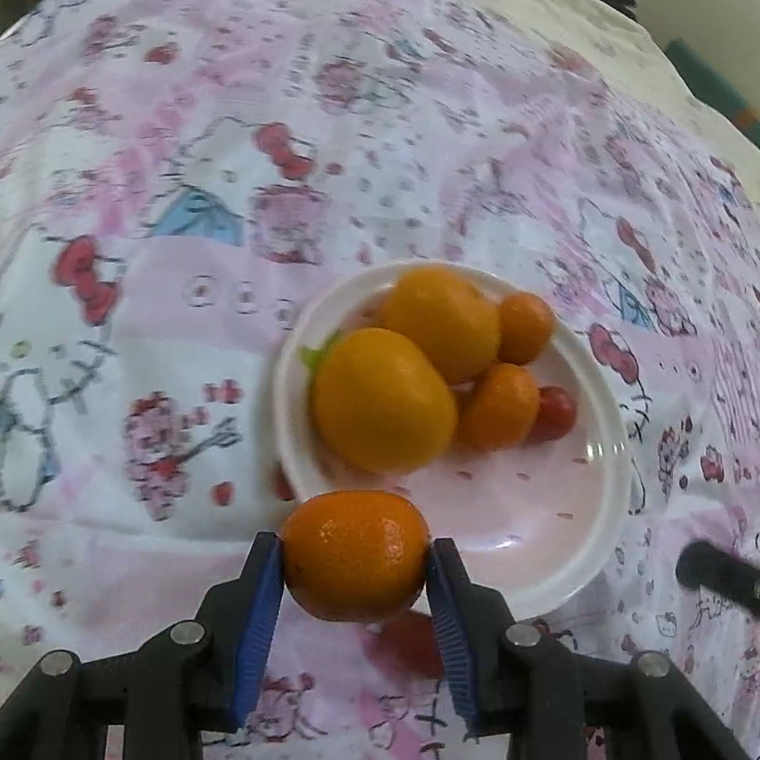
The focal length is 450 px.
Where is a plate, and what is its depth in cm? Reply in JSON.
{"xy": [583, 551], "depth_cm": 20.4}
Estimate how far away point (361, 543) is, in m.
0.11
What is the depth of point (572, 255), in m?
0.30
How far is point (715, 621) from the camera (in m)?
0.23
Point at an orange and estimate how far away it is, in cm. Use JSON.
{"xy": [356, 555], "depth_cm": 10.7}
